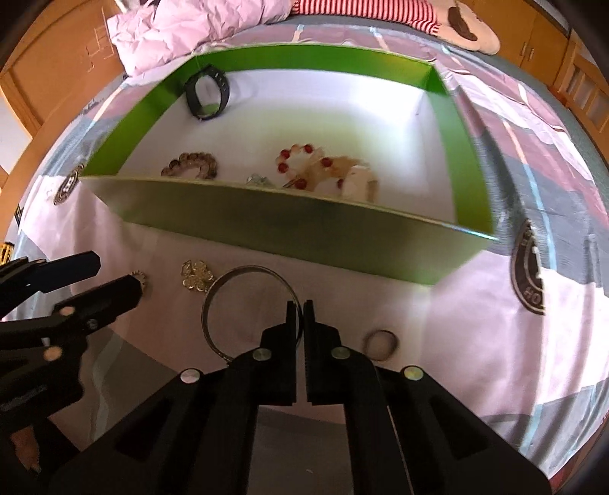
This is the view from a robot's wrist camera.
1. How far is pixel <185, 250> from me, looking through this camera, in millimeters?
163 millimeters.
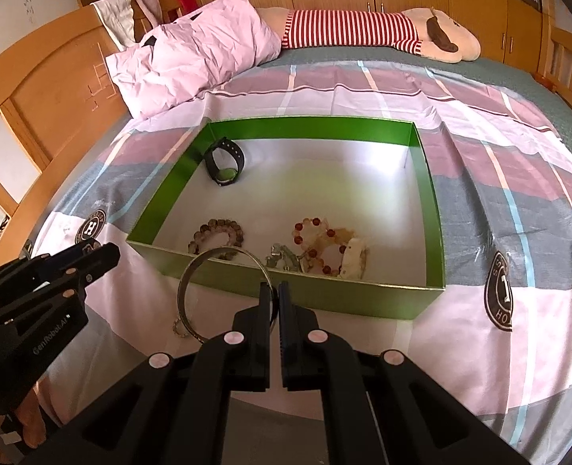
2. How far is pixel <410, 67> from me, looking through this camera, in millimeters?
495 millimeters.
